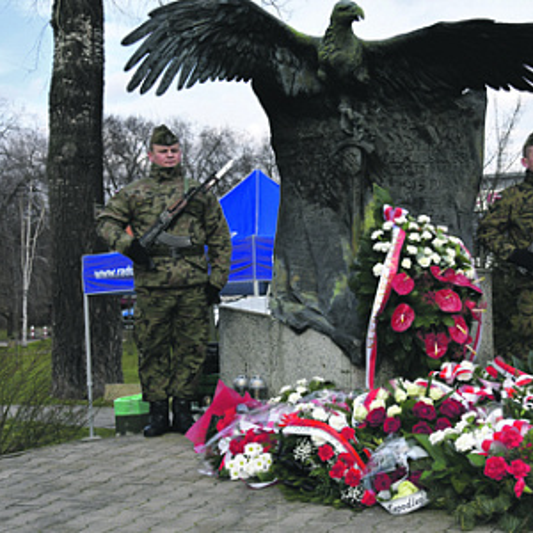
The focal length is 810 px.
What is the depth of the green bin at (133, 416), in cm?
675.4
